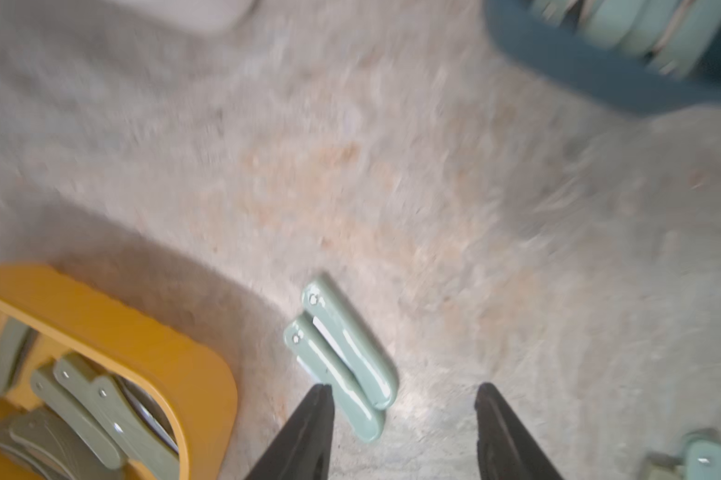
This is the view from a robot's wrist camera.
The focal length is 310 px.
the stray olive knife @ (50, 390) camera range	24.7 cm
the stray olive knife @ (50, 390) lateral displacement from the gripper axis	28.3 cm left
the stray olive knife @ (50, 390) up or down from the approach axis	down
